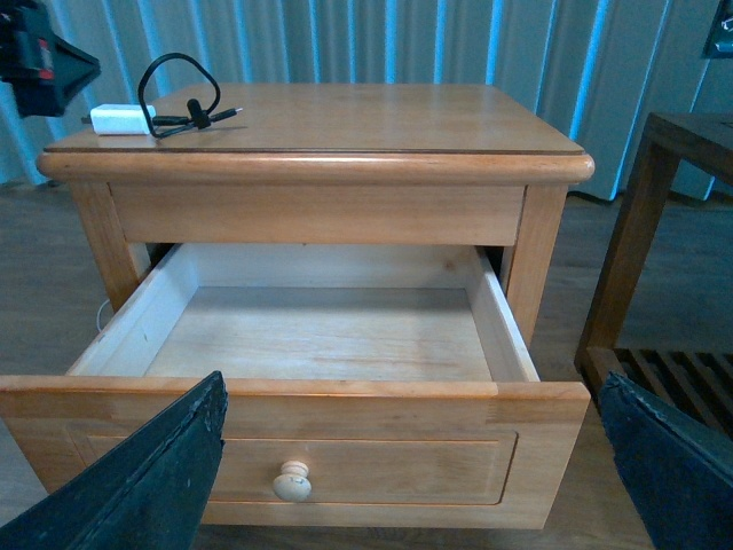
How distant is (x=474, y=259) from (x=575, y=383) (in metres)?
0.237

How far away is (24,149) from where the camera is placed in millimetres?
1621

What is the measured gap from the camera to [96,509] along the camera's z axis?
62 millimetres

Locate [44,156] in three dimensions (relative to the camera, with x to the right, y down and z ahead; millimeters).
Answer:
(-278, -107, 389)

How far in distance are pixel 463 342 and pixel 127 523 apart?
43.0 centimetres

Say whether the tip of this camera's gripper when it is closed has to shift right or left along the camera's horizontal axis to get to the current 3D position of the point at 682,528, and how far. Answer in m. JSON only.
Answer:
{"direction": "right", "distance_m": 0.045}

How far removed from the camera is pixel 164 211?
16.57 inches

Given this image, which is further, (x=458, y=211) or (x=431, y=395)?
(x=458, y=211)

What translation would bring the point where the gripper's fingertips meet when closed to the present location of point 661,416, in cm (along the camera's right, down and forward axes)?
(4.5, 0.2, -2.0)

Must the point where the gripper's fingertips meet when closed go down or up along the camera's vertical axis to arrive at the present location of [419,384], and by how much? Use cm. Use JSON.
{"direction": "down", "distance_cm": 4.0}

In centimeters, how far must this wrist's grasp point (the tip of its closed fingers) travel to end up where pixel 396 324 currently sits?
39.8

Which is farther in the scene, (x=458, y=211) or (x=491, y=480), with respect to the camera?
(x=458, y=211)

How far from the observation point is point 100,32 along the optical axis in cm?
137.0

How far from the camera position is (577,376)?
2.807ft

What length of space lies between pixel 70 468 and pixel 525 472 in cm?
31.5

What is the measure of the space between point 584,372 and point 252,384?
74.8 centimetres

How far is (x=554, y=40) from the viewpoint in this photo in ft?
4.394

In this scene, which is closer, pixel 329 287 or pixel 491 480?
pixel 491 480

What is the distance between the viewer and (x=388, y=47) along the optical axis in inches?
54.86

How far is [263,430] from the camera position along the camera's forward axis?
286 mm

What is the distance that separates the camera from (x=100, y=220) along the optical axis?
42.7 centimetres

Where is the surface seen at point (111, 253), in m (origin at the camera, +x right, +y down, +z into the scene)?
(-0.252, -0.026, 0.446)

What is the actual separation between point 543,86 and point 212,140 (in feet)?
4.306

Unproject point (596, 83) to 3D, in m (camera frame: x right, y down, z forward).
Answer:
(0.693, -0.598, 1.368)

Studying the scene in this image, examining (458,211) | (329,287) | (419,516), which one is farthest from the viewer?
(329,287)

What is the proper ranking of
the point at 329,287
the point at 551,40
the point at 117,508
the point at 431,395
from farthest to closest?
the point at 551,40, the point at 329,287, the point at 431,395, the point at 117,508

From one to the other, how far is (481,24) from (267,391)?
4.538 ft
